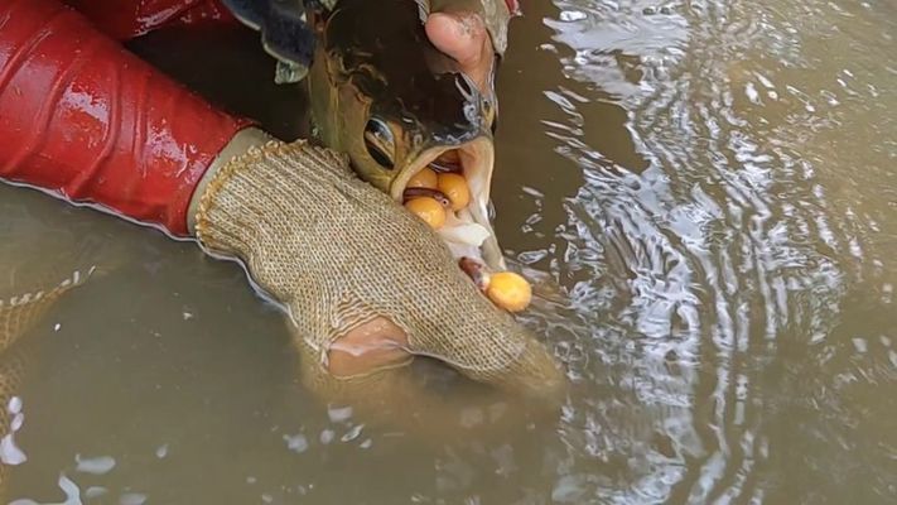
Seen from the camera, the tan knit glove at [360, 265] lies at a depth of 79.9 cm.
